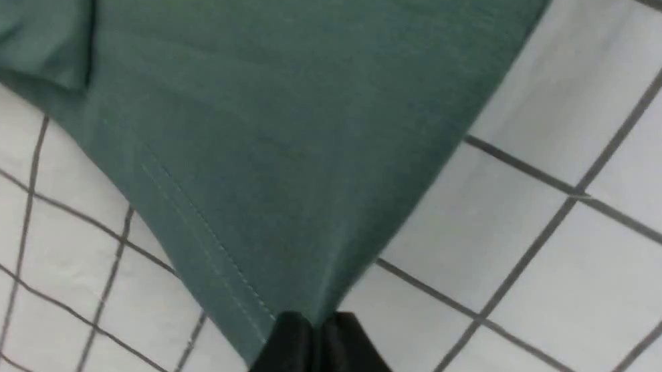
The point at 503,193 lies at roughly 17.2 cm from the camera.
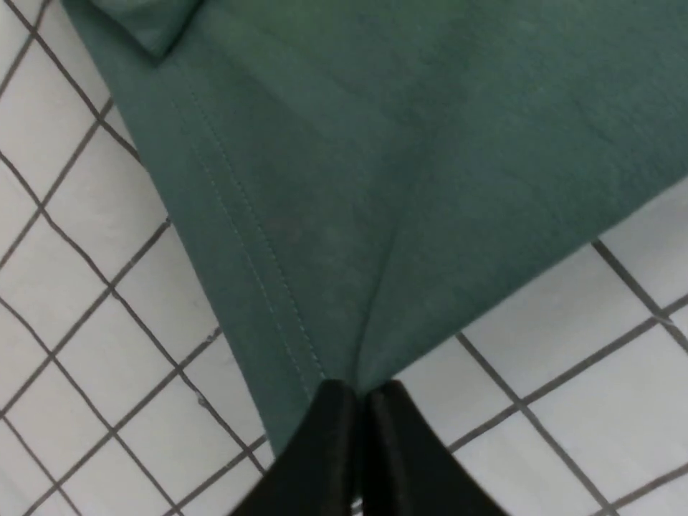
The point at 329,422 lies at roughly 9.6 cm from the camera.
